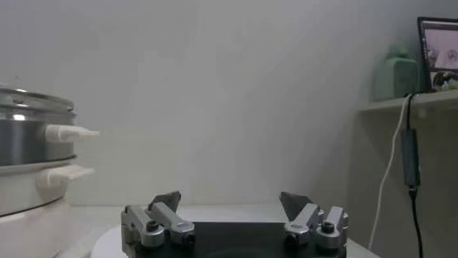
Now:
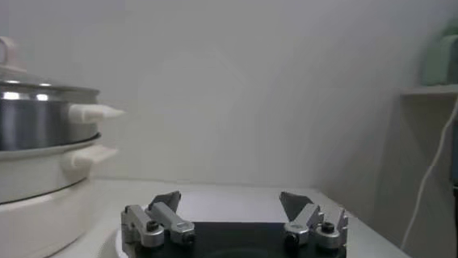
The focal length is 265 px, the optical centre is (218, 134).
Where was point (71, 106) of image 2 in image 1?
[48, 126]
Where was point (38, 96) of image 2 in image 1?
[14, 116]
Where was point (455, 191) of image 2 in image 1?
[410, 193]
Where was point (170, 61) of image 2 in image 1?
[144, 86]
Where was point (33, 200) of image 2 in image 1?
[6, 218]
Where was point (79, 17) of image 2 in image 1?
[55, 48]
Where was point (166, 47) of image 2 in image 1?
[140, 74]
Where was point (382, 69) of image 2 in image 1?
[339, 89]
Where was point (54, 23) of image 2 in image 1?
[29, 54]
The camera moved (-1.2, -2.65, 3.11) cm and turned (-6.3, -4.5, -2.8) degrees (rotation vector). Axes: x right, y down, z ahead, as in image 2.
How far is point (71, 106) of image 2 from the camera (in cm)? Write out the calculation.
Match in image 1: (48, 126)
Lens distortion: small
Corrected for the turn = (48, 126) rotated by (6.3, 4.5, 2.8) degrees = (76, 90)
Parallax in y = 90 − 106 = -16 px
Pixels from centre = 90 − 134 = -44 px
Depth = (focal length × move down − pixels from centre × move ahead) ÷ parallax = (265 × (-2.65) − (-44) × 3.11) ÷ (-16) = (-702.25 − (-136.84)) ÷ (-16) = -565.41 ÷ (-16) = 35.3 cm
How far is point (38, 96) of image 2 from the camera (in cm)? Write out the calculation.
Match in image 1: (14, 116)
Lens distortion: small
Corrected for the turn = (14, 116) rotated by (6.3, 4.5, 2.8) degrees = (44, 79)
Parallax in y = 79 − 96 = -17 px
Pixels from centre = 79 − 134 = -55 px
Depth = (focal length × move down − pixels from centre × move ahead) ÷ parallax = (265 × (-2.65) − (-55) × 3.11) ÷ (-17) = (-702.25 − (-171.05)) ÷ (-17) = -531.2 ÷ (-17) = 31.2 cm
